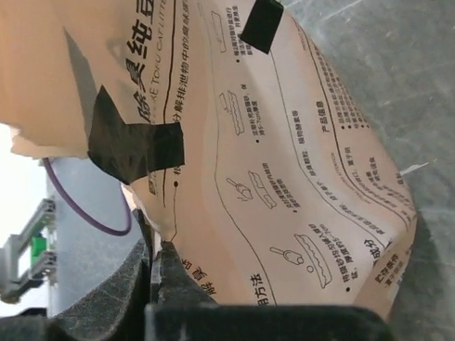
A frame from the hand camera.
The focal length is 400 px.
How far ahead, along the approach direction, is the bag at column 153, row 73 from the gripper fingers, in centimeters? 4.8cm.
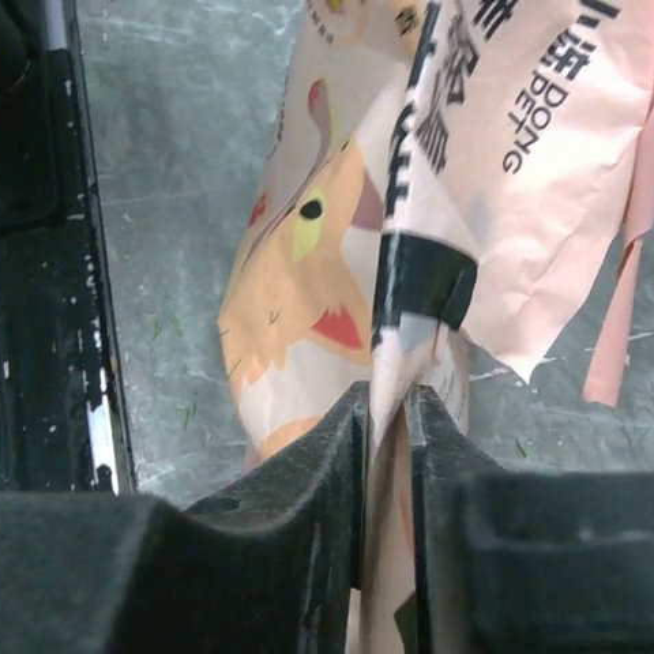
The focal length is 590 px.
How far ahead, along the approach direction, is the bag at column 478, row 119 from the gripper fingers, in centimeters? 8.1cm.
